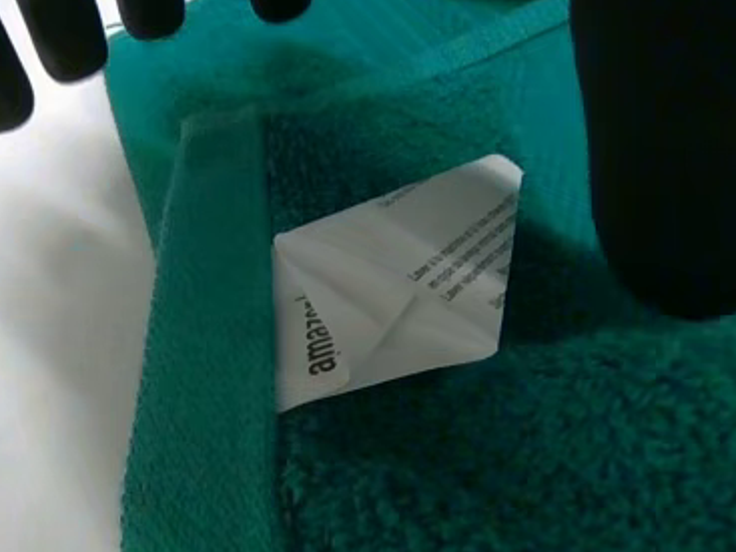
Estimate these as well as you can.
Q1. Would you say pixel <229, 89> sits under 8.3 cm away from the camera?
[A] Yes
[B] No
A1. B

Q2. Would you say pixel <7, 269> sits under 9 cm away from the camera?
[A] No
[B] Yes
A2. A

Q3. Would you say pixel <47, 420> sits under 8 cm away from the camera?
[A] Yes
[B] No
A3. B

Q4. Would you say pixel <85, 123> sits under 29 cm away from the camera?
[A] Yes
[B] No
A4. A

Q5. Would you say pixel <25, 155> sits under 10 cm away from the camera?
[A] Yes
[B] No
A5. B

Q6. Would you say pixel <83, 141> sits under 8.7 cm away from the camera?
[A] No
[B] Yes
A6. A

